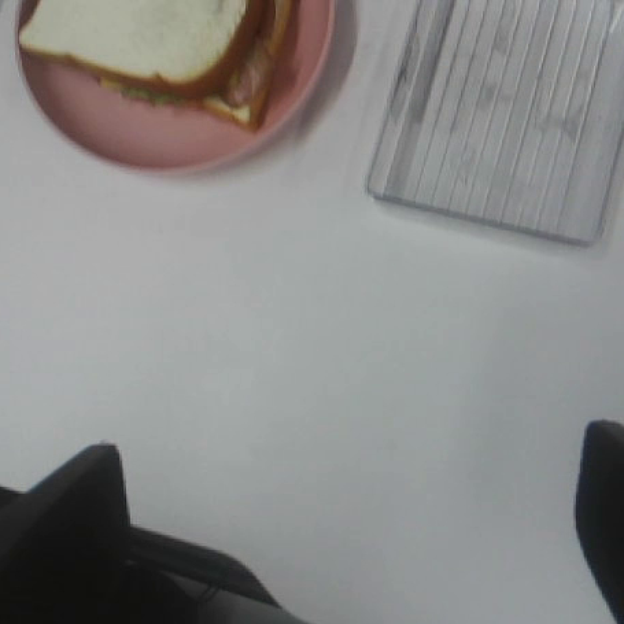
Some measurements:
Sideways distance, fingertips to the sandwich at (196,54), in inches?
3.0 in to the left
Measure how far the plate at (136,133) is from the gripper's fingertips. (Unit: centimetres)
38.2 cm
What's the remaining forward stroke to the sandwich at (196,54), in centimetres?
32.5 cm
